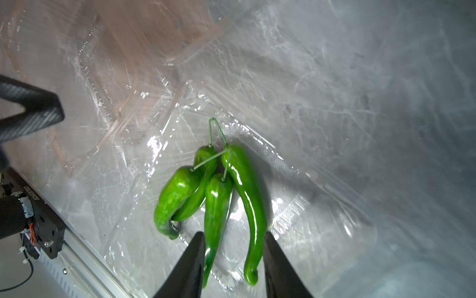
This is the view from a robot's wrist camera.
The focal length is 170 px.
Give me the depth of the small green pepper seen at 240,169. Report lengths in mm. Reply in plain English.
The depth is 135 millimetres.

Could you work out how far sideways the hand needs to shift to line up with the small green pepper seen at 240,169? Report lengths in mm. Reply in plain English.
Should be 5 millimetres right.

